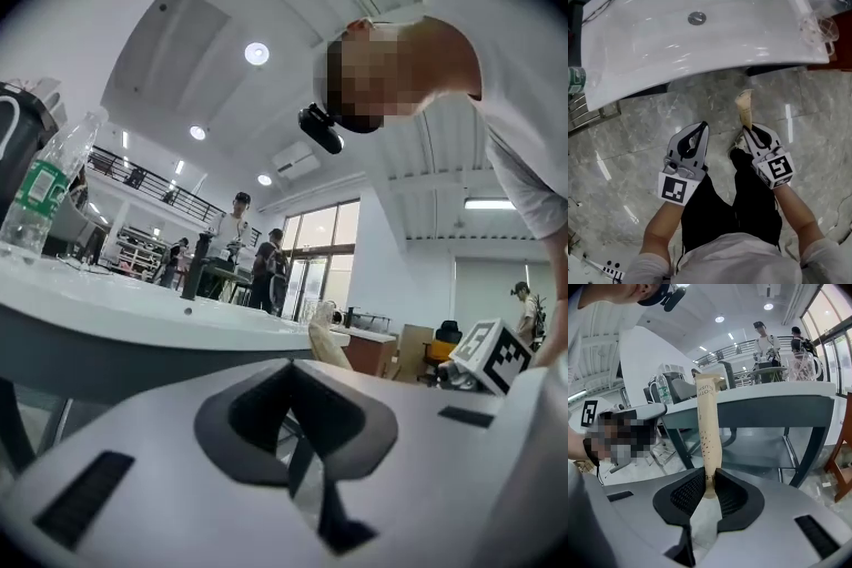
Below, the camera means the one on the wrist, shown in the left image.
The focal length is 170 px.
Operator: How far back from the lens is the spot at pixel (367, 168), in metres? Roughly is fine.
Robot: 1.64m
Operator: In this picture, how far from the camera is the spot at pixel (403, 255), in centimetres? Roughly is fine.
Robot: 321cm
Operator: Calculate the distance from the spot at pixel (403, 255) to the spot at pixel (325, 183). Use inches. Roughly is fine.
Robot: 128in
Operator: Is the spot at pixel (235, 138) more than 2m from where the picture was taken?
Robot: yep
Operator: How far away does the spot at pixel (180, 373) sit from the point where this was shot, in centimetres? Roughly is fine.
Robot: 16cm
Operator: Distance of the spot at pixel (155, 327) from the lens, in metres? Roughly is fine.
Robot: 0.13m
